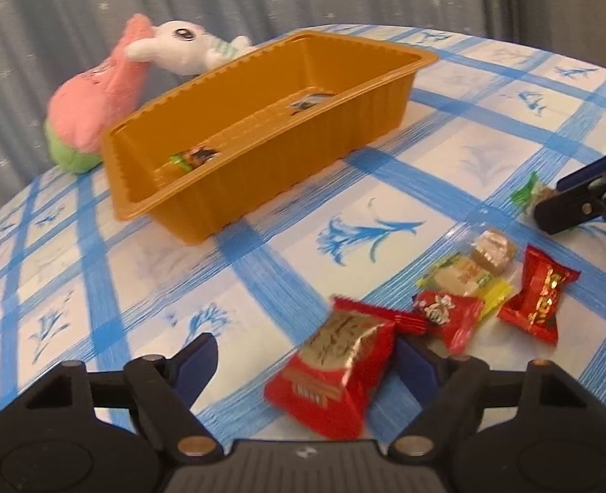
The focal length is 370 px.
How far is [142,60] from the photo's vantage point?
0.427 meters

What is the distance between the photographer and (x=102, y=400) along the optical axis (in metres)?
0.082

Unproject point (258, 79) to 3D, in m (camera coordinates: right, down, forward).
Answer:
(-0.051, -0.189, 0.389)

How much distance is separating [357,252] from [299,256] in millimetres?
37

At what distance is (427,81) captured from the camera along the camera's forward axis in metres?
0.369

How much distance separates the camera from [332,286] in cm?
20.8

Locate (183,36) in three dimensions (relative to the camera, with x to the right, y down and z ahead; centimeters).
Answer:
(-16.2, -28.5, 42.7)

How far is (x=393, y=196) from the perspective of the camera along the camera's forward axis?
248 mm

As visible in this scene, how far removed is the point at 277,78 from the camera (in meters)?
0.399

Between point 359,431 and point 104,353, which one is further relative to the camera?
point 104,353

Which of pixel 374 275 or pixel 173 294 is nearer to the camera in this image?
pixel 374 275

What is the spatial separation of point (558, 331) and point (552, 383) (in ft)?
0.306

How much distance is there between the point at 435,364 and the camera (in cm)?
10.2

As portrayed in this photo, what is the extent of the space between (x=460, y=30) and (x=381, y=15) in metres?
0.296

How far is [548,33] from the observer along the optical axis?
0.919 metres

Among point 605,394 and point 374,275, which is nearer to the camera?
point 605,394

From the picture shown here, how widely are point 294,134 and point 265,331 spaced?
130mm

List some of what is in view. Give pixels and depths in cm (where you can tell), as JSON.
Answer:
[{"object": "clear-wrapped candy", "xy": [493, 248]}, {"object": "small red candy", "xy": [448, 315], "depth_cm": 15.2}, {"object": "orange tray", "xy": [267, 173], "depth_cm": 25.7}, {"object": "large red packet", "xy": [336, 373], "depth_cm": 12.9}, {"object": "yellow candy", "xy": [461, 278], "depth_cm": 17.2}]
